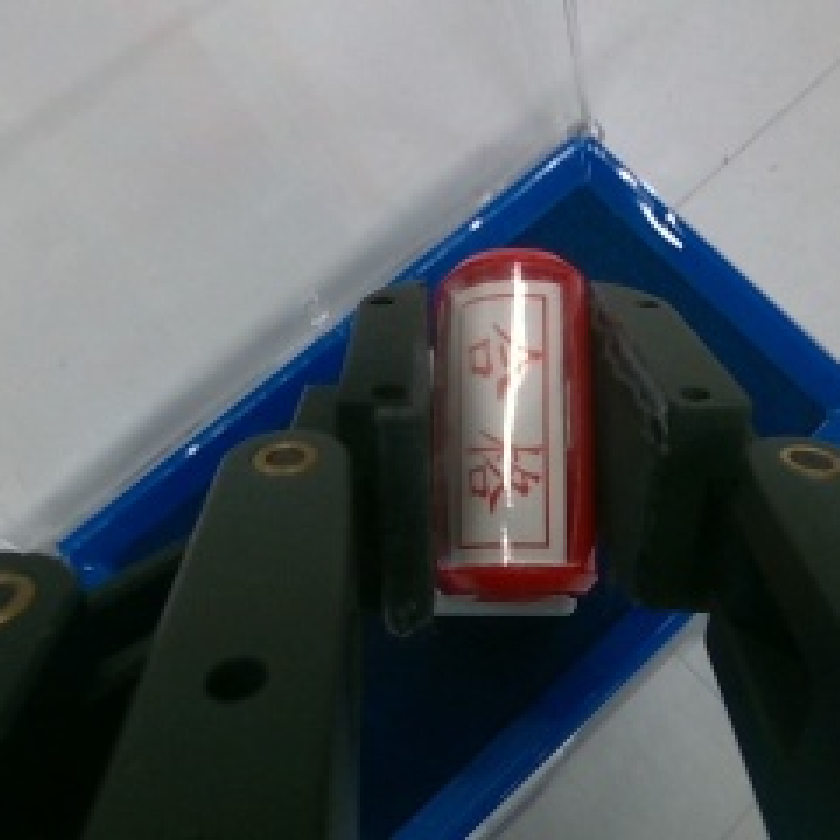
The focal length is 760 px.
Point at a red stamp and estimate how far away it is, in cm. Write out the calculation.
Location: (512, 428)
Edges: (514, 250), (514, 603)
Apparent span = 603 - 250 = 353 px
Physical span ~ 4.8 cm
Depth = focal length * physical span / apparent span = 760 * 4.8 / 353 = 10.3 cm
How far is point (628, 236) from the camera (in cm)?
15.0
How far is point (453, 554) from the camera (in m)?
0.099
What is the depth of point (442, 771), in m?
0.124
